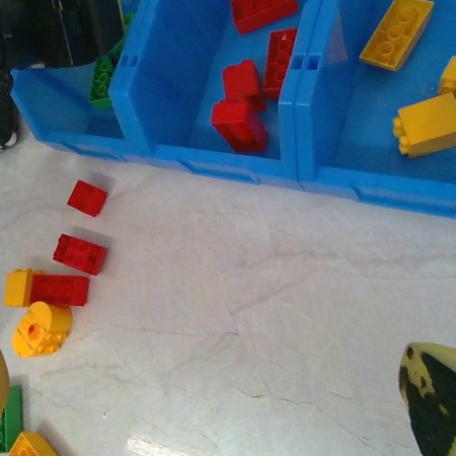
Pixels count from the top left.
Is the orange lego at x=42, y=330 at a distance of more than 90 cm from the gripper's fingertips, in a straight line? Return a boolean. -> False
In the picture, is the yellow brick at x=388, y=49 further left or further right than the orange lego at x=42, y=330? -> Right
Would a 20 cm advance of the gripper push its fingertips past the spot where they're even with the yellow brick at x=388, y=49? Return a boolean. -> False
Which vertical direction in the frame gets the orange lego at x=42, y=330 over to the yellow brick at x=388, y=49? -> Up
